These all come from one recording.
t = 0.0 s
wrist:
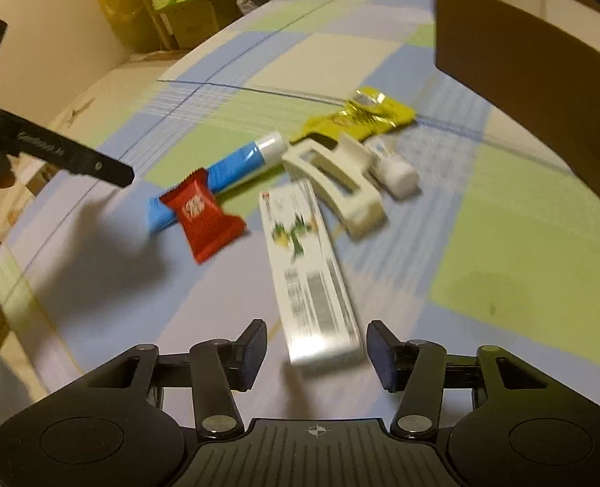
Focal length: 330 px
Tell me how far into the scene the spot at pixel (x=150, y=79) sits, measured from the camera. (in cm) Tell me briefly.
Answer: Roughly 115.0 centimetres from the viewpoint.
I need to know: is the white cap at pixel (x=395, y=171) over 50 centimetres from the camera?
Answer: No
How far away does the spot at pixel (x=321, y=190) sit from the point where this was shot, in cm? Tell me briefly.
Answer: 23.4 centimetres, roughly.
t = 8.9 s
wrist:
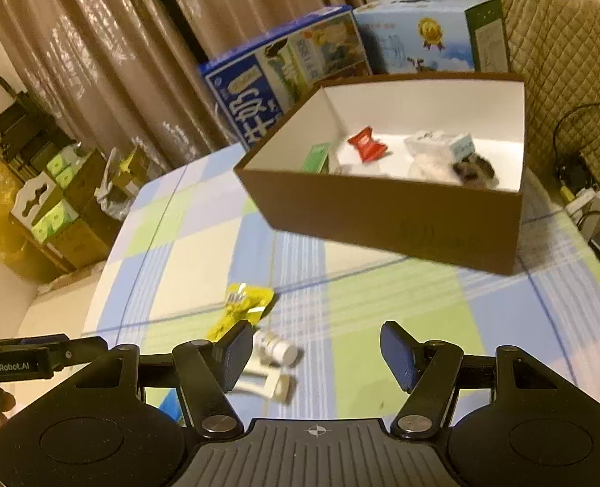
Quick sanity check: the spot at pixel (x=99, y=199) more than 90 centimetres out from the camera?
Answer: Yes
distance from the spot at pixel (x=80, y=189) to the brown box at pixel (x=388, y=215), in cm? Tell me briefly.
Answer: Roughly 131.8 centimetres.
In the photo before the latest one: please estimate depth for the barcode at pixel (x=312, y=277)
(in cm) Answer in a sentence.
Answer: Its depth is about 19.1 centimetres.
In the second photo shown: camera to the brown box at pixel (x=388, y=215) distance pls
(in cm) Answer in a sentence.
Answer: It's about 33.2 centimetres away.
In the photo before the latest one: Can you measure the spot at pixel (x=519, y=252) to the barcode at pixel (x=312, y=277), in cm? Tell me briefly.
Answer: Best guess: 14.9 centimetres.
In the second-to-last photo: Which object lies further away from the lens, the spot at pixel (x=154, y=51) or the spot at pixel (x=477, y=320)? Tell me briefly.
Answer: Looks like the spot at pixel (x=154, y=51).
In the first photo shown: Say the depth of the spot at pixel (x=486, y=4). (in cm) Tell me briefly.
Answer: Depth: 21.3 centimetres.
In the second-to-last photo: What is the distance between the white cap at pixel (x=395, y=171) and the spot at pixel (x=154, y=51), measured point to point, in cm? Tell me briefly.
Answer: Estimated: 163.7 centimetres.
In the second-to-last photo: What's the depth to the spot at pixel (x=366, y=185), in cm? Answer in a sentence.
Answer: The camera is 22.4 centimetres from the spot at pixel (x=366, y=185).
